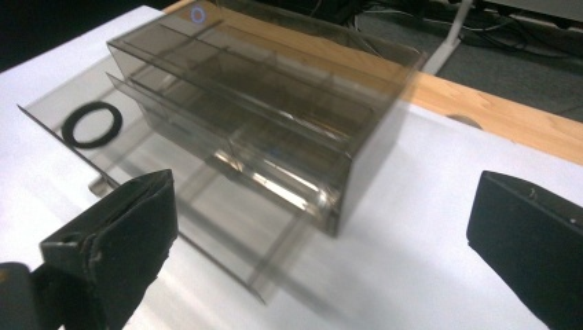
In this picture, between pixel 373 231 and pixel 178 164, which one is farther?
pixel 178 164

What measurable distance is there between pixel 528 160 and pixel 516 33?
1777 mm

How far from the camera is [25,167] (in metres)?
0.307

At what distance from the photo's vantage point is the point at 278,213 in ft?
0.873

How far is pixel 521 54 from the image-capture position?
4.952 feet

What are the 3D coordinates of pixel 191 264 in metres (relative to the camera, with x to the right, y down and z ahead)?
(-0.080, 0.080, 0.240)

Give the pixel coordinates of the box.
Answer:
(275, 117)

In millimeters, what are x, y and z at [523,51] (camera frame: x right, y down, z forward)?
(1194, -582, 1525)

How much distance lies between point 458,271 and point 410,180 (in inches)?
3.45

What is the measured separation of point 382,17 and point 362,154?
1.903 metres

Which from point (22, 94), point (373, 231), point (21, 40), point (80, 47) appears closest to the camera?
point (373, 231)

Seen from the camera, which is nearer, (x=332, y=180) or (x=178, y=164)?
(x=332, y=180)

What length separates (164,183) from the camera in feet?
0.259

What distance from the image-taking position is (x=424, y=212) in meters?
0.263

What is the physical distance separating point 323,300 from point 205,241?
10.7 centimetres

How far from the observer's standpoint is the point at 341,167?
0.170m

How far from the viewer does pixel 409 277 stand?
22.9cm

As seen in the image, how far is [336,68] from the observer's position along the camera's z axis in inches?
11.51
